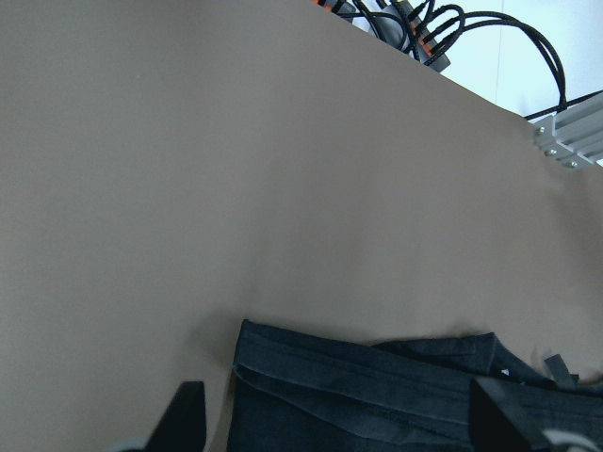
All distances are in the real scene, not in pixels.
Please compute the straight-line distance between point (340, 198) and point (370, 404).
157 millimeters
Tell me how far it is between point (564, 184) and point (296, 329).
368 millimeters
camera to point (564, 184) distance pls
488 millimeters
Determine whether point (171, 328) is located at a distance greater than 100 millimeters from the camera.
Yep
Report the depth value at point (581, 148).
461 millimeters
